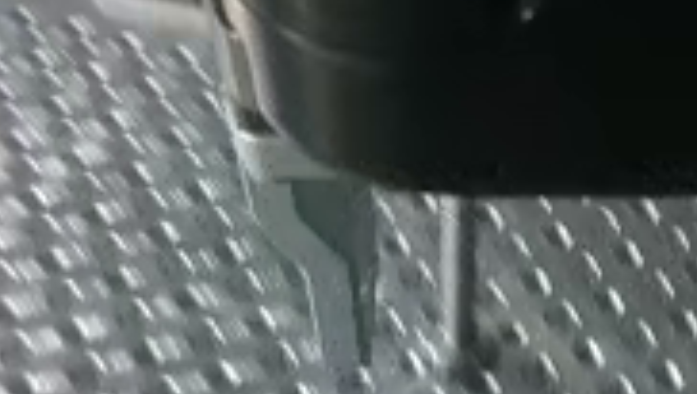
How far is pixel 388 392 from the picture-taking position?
0.275 metres

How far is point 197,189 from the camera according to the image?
0.341 meters

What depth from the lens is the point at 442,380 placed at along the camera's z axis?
0.910 ft

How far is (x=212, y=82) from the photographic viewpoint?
1.252 feet

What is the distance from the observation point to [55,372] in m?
0.287

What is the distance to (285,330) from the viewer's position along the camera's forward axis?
0.293 meters

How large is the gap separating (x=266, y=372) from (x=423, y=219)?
0.068 meters

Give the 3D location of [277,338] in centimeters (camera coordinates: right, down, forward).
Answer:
(-1.8, 3.5, 29.2)

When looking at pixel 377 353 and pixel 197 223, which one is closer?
pixel 377 353

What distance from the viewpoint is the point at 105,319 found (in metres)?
0.300

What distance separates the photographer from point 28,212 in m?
0.335

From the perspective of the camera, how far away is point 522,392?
27.3 centimetres

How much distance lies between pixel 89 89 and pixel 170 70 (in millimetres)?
26

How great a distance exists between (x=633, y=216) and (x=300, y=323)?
9.8 centimetres

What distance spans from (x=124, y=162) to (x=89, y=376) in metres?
0.083

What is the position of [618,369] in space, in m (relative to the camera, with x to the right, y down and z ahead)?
(0.065, 0.042, 0.276)

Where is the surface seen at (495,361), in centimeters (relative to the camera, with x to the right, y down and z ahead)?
(3.6, 4.0, 28.1)

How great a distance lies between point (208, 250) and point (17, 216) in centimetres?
5.5

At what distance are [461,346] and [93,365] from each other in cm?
8.9
